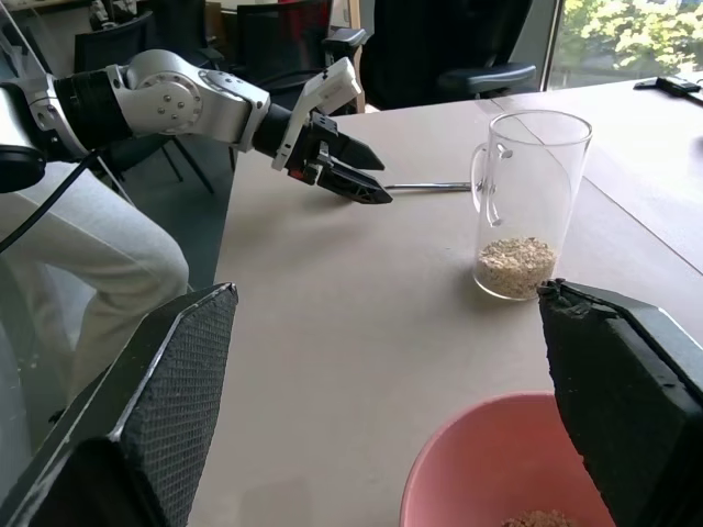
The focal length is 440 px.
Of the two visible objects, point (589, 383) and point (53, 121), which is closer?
point (589, 383)

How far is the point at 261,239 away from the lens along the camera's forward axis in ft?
1.317

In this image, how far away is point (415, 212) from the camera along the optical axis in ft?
1.387

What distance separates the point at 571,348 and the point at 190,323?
70 millimetres

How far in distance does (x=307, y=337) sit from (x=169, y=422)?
0.246 metres

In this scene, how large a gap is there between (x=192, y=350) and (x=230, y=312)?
0.92 inches

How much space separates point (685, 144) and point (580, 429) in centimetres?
55.3

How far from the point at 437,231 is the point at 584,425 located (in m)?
0.326

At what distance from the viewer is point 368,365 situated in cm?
28.8

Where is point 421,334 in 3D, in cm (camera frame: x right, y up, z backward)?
(5.2, -4.5, -30.7)

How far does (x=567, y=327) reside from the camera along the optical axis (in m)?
0.085

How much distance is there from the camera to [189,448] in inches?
2.81

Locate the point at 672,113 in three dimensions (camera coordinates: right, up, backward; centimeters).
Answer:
(42.3, 20.3, -56.7)

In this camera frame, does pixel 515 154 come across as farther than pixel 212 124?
No

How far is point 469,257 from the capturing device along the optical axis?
1.192ft

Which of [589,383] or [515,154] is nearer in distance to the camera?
[589,383]

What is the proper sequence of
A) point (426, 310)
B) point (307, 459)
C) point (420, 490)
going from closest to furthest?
point (420, 490) → point (307, 459) → point (426, 310)

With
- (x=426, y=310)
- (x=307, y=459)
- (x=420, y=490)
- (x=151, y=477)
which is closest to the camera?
(x=151, y=477)

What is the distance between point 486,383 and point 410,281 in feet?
0.346

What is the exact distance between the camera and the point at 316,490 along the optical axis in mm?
227

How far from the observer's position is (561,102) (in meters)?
0.682

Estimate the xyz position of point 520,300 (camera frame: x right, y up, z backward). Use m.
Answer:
(0.125, -0.022, -0.317)

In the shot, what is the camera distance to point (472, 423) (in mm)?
192
